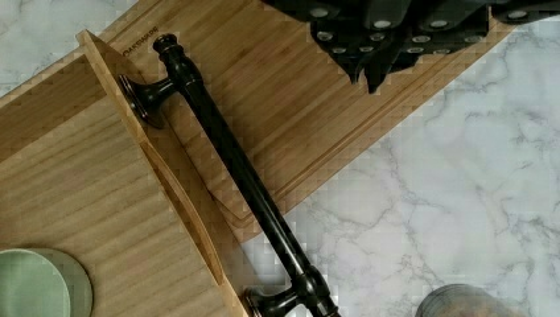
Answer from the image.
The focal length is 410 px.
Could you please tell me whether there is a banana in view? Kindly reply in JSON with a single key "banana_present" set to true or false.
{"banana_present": false}

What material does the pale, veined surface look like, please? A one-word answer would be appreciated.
Marble

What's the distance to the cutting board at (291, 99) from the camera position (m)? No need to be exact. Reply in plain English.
I'd say 0.44 m.

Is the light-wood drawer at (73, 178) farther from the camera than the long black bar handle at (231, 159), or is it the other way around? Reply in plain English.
That's the light-wood drawer.

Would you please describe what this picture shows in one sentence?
A black gripper hovers over a wooden board on a white surface with grey veins, next to a wooden drawer that has a long black bar handle and holds a pale green round container, with part of another round object at the bottom edge.

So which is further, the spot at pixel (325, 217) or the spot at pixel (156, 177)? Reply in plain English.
The farther one is the spot at pixel (325, 217).

